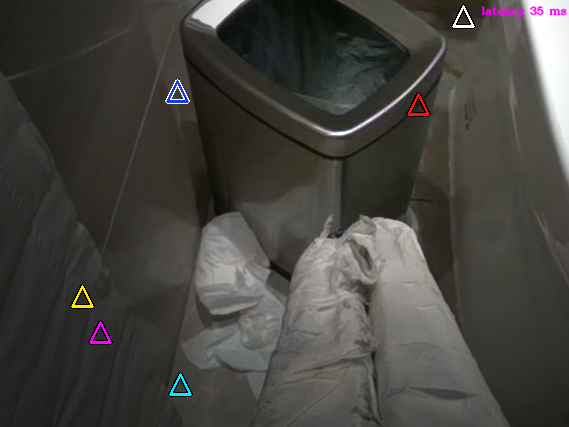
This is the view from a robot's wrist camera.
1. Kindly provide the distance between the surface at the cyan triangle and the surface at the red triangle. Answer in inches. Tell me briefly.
Estimated: 16.2 inches.
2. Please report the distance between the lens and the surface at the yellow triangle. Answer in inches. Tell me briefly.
That's 10.6 inches.
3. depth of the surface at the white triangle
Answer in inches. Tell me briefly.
It's roughly 46.4 inches from the lens.
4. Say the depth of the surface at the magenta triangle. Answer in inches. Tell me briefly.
About 11.5 inches.
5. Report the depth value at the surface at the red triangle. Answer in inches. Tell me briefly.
The camera is 24.9 inches from the surface at the red triangle.
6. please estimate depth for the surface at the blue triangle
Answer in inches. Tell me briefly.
Approximately 28.8 inches.
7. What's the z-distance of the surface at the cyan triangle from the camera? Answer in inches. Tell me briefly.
Looks like 30.3 inches.
